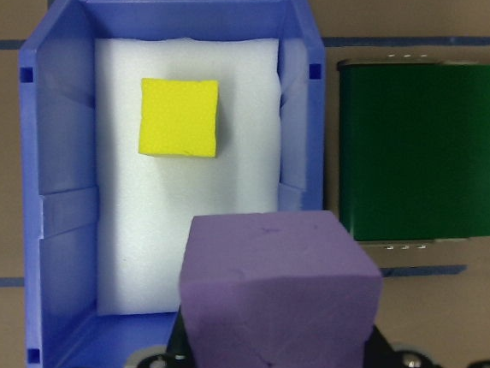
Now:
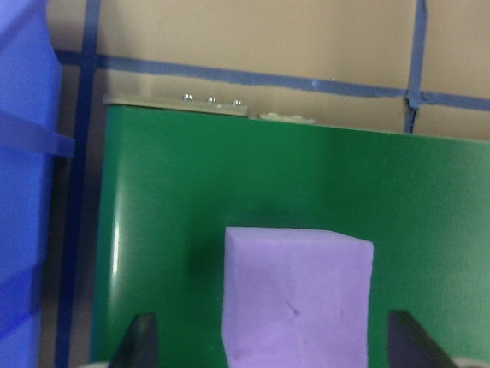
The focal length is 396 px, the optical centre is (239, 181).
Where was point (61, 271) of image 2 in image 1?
hidden
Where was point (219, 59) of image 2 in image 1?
[381, 29]
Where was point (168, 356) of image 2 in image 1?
[397, 224]
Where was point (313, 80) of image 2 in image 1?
[450, 37]
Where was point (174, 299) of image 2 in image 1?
[398, 187]
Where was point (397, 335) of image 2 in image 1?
on the gripper
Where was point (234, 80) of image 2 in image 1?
[394, 43]
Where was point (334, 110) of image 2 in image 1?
[467, 58]
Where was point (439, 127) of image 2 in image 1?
out of view
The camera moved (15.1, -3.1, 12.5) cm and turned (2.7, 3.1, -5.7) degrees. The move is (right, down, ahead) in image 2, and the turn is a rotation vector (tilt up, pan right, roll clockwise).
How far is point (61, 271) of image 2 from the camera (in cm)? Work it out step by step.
Same point in image 1: hidden, so can't triangulate
Depth ~ 28.1 cm
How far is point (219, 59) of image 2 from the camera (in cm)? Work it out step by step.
Same point in image 1: (381, 29)
Lens distortion: small
Without the rotation = (381, 29) rotated by (-2.7, -3.1, 5.7) degrees = (368, 66)
Disparity in x = 368 - 219 = 149 px
Pixels from centre = 368 - 239 = 129 px
Depth = (focal length * move right - pixels from centre * move ahead) / disparity = (396 * 15.1 - 129 * 12.5) / 149 = (5979.6 - 1612.5) / 149 = 4367.1 / 149 = 29.3 cm
